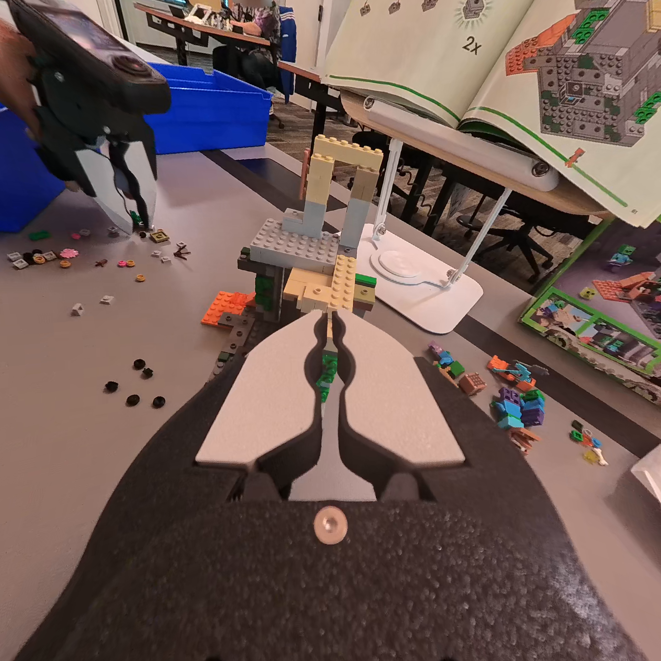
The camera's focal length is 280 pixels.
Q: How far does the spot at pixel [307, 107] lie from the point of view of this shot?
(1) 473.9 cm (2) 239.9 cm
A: 1
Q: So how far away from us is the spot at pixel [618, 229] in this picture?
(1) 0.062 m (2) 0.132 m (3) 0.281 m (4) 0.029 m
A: 3
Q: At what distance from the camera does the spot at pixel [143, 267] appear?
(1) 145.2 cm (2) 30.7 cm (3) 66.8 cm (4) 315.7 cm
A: 2
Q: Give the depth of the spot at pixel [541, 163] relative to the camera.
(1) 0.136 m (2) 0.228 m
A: 2
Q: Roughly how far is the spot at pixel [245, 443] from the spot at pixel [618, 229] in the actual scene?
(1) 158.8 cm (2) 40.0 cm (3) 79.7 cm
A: 2
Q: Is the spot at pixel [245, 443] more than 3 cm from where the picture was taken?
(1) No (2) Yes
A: 2
